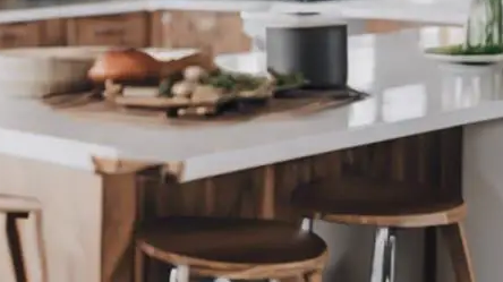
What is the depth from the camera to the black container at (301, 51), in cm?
354.3
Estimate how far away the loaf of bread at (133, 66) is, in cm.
329.5
